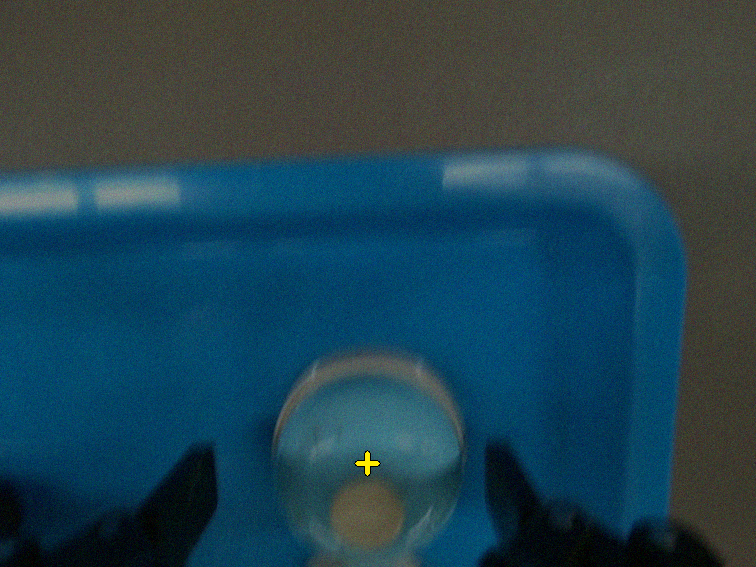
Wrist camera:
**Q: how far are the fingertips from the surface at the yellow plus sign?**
1.6 in

